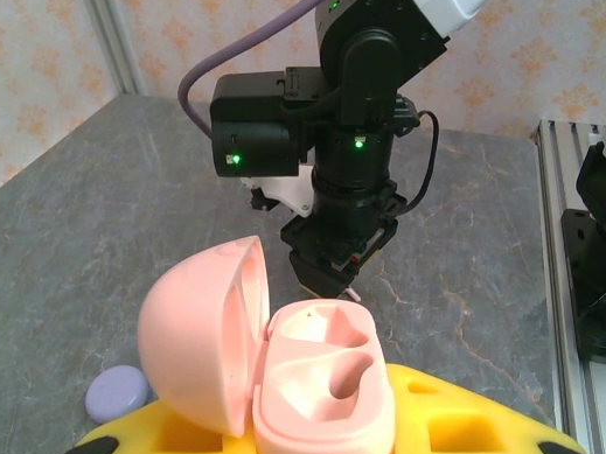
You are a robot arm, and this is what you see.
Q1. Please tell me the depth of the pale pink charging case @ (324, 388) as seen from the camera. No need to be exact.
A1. I'd say 7 cm.

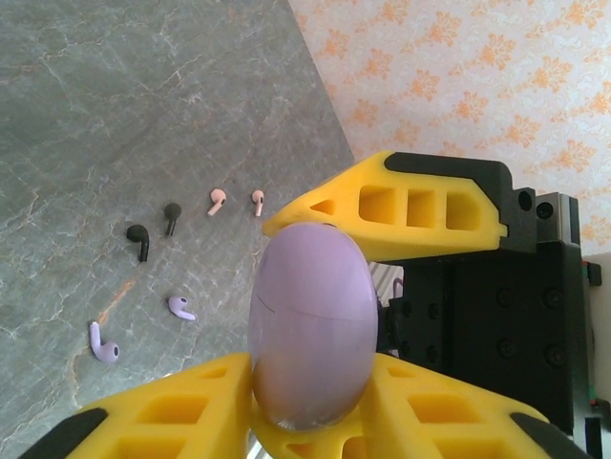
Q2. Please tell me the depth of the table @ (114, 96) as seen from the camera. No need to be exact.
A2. I'd say 34 cm.

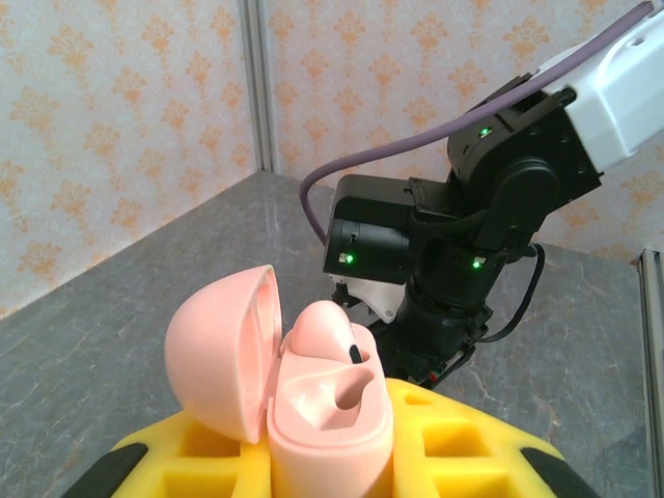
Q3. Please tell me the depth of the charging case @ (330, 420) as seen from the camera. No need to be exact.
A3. I'd say 7 cm.

